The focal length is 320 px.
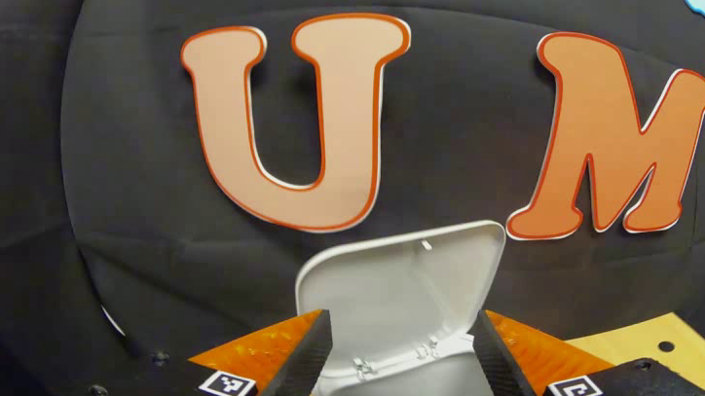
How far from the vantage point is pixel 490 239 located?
253mm

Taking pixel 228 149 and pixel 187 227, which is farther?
pixel 187 227

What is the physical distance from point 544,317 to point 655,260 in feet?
0.83

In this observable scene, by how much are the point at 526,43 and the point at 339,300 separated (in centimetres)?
36.1

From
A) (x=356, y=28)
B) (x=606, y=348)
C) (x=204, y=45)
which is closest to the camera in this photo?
(x=356, y=28)

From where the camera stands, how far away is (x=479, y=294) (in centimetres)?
29.4

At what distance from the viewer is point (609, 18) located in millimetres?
235

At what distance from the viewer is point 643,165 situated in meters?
0.28

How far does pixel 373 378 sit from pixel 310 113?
0.34 metres

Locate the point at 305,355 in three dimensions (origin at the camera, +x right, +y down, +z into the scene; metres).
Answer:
(-0.021, 0.071, 0.109)

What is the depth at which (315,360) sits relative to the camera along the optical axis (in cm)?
11.9

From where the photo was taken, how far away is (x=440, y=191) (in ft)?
1.15

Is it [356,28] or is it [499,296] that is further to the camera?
[499,296]

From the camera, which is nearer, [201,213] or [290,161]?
[290,161]

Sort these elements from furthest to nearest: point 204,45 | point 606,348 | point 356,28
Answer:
point 606,348 > point 204,45 > point 356,28

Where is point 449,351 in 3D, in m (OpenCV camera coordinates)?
(0.102, 0.206, 0.309)

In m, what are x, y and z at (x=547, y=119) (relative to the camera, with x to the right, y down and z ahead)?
(0.224, -0.102, 0.299)

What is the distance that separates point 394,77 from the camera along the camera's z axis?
31.2 cm

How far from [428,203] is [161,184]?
40.2cm

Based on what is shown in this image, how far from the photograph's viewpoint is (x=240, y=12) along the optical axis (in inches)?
12.27

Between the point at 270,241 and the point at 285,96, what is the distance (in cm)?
23.7

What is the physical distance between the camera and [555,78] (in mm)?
278

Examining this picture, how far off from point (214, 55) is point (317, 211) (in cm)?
26.5
